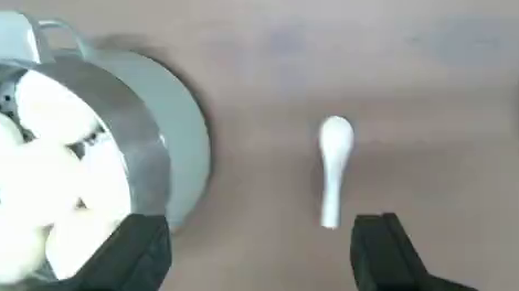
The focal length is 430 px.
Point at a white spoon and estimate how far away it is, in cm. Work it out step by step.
Pixel: (336, 129)
Endpoints: (336, 117), (336, 226)
Size in pixels = 226 − 117 = 109 px
True size ≈ 13.2 cm
Distance from the camera = focal length × true size / size in pixels = 430 × 13.2 / 109 = 52.1 cm
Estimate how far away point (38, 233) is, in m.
0.411
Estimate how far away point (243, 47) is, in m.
0.522
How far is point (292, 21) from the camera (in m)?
0.511
